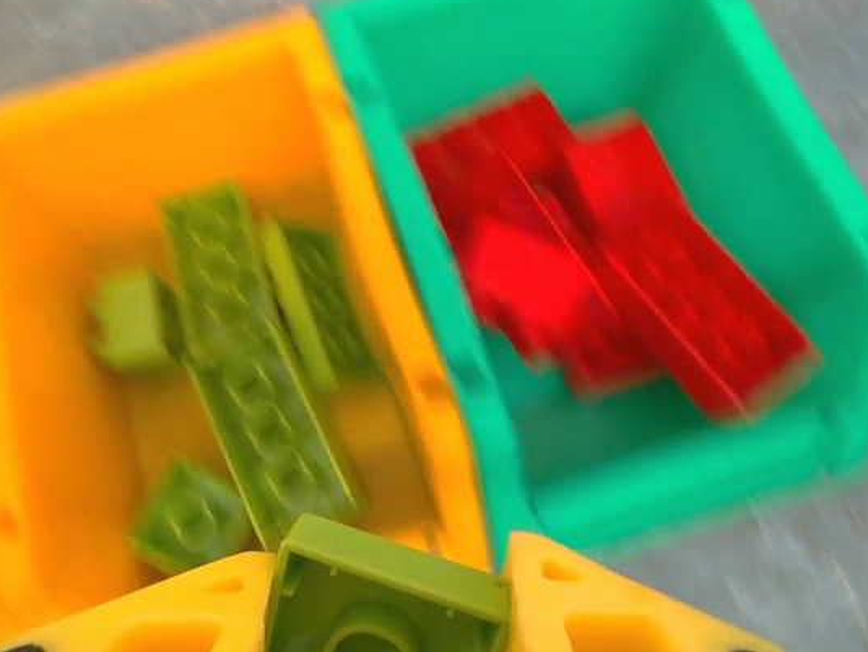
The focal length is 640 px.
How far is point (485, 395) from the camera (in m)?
0.158
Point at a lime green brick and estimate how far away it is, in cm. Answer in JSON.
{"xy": [387, 634], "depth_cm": 7.6}
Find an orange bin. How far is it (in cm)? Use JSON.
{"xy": [47, 182], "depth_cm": 21.3}
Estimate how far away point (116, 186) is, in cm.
22.7
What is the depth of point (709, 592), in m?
0.216
